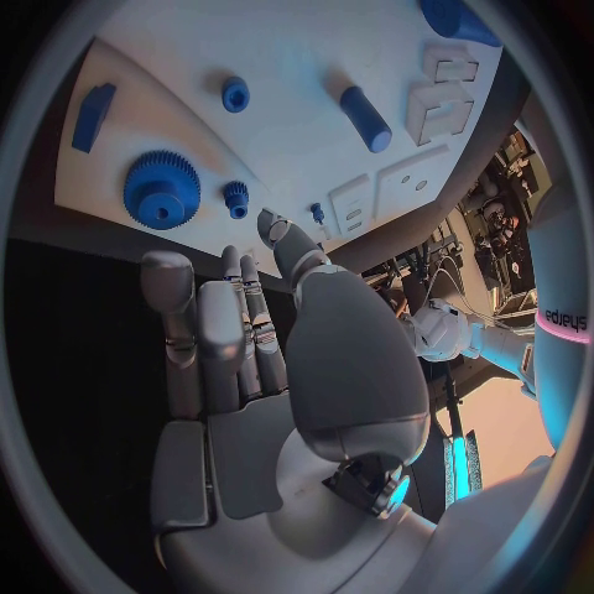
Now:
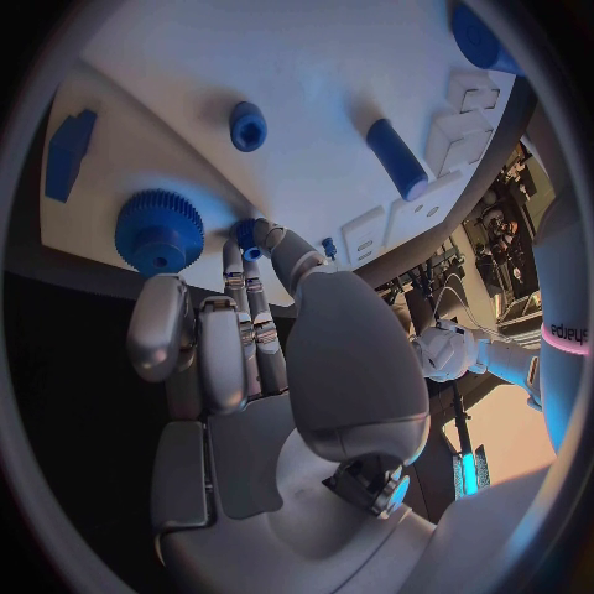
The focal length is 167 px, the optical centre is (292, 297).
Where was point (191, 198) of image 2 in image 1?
[190, 158]
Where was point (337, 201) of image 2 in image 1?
[320, 164]
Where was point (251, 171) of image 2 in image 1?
[240, 132]
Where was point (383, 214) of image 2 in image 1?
[368, 182]
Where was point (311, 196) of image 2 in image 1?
[295, 158]
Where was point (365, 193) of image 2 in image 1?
[348, 159]
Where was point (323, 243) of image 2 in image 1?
[312, 208]
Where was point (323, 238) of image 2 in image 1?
[311, 203]
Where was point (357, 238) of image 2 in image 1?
[344, 205]
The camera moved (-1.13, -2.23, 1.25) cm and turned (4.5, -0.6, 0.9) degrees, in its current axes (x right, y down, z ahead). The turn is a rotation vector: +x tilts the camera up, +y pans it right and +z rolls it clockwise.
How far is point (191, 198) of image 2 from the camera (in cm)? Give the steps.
Match in image 1: (190, 158)
Lens distortion: too large to triangulate
Depth ~ 8.3 cm
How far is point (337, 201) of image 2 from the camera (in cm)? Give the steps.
Match in image 1: (320, 164)
Lens distortion: too large to triangulate
Depth ~ 12.7 cm
